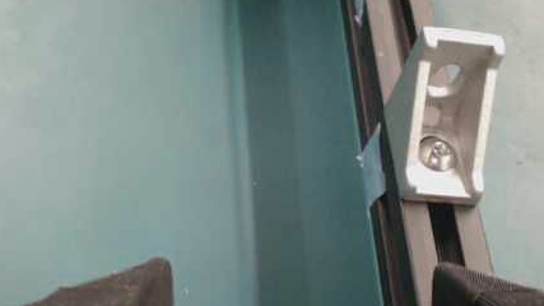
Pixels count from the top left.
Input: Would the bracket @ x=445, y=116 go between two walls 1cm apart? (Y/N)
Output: N
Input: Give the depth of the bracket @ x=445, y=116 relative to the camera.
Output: 19cm
